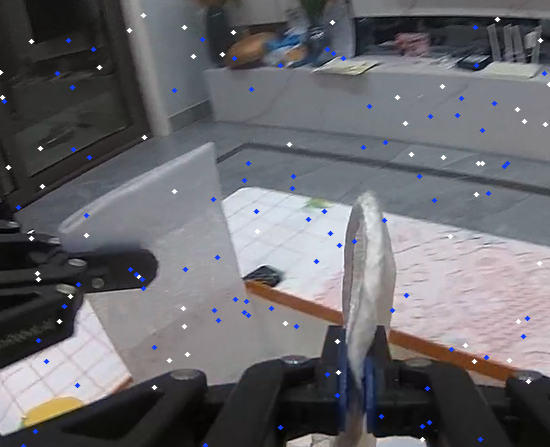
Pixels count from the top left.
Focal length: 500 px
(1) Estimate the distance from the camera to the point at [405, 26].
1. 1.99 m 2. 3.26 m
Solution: 1. 1.99 m
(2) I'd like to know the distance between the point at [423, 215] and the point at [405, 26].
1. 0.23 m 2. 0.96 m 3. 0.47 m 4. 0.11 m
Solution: 2. 0.96 m
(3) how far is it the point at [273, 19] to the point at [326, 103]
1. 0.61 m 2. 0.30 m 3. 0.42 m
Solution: 1. 0.61 m
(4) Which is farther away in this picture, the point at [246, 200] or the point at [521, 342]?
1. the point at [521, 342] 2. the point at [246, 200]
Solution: 2. the point at [246, 200]
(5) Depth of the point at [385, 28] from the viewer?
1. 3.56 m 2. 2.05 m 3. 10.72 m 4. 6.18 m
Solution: 2. 2.05 m
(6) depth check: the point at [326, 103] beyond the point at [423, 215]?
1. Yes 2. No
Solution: 1. Yes
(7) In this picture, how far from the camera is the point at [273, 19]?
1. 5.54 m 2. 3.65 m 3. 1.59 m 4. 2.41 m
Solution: 4. 2.41 m
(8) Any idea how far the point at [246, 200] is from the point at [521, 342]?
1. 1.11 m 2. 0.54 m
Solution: 2. 0.54 m
